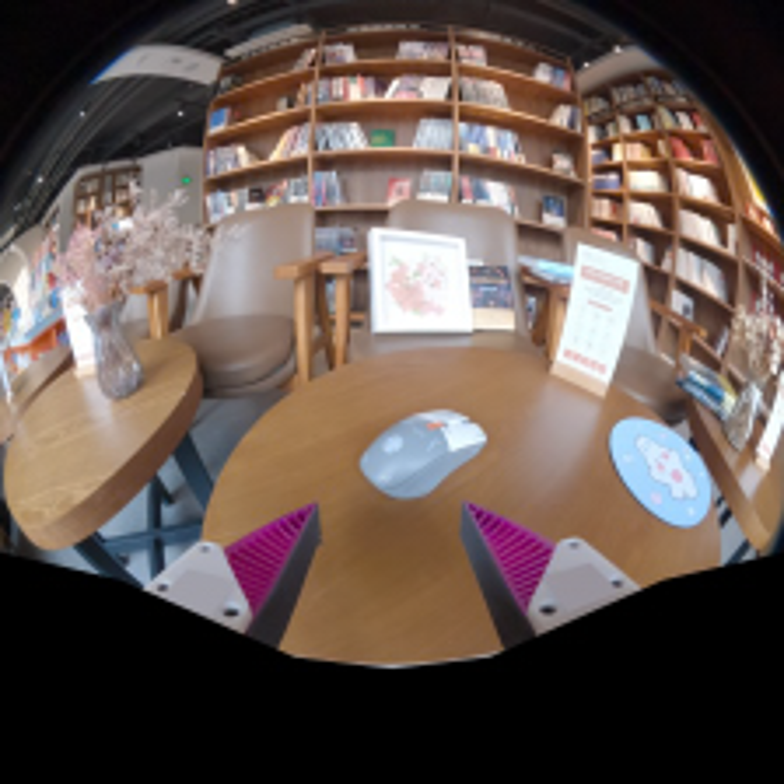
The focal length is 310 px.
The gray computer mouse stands 4.0cm high.
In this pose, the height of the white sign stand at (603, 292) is 20.3cm.
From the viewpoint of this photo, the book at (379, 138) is 146.3cm away.
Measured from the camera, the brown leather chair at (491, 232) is 89.4cm away.
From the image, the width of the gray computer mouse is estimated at 6.5cm.
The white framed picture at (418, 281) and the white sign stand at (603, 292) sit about 53.2cm from each other.
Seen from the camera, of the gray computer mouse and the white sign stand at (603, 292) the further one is the white sign stand.
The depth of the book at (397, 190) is 169.3cm.
